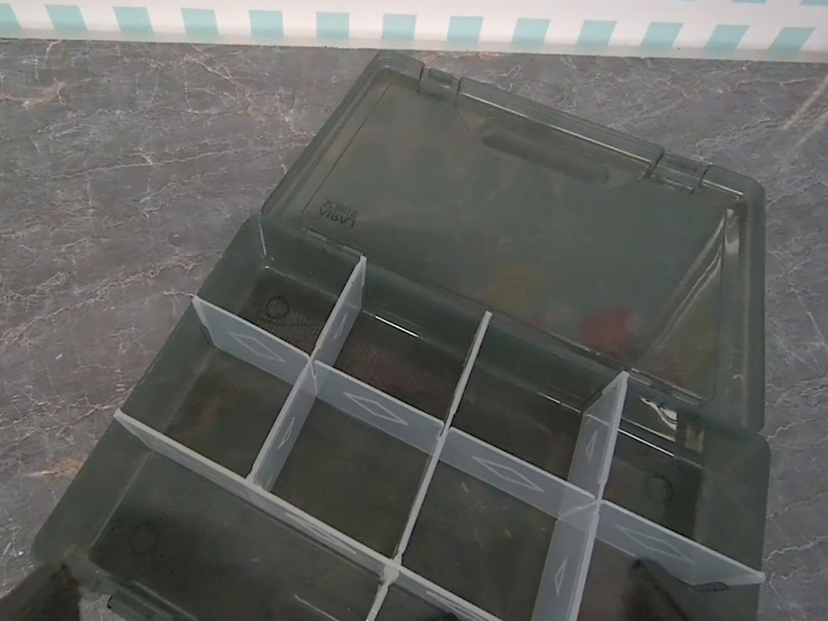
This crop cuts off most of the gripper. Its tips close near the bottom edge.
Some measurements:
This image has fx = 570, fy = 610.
Query: Left or right of the claw is the organizer box near <114, 487>?
Result: left
Query: what's the forward distance to the organizer box near <114, 487> from the fingertips along the gripper's pointing direction
Result: 15.7 centimeters
